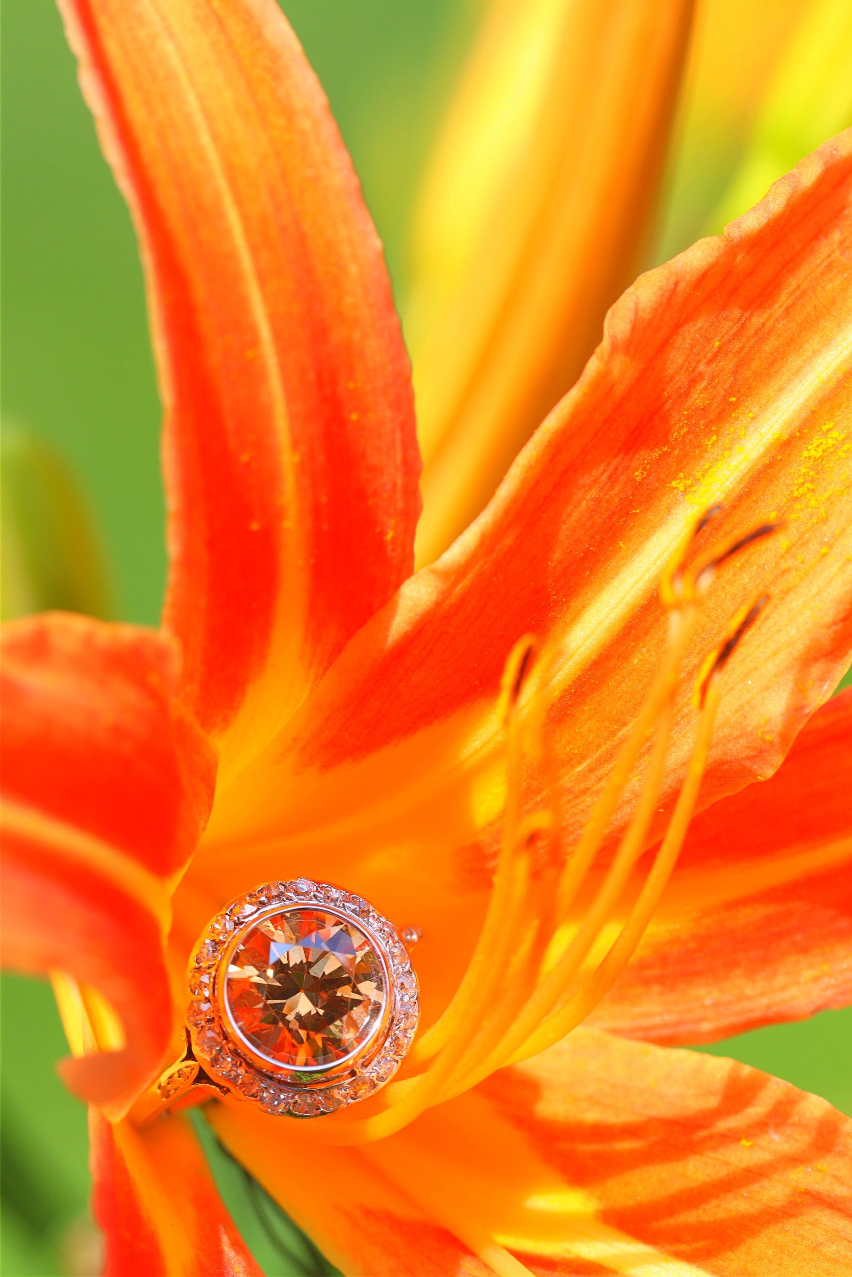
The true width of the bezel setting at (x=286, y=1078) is 13 mm.
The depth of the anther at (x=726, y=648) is 98 mm.
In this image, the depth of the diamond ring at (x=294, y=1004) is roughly 103 mm.
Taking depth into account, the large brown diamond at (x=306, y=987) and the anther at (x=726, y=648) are 29 mm apart.
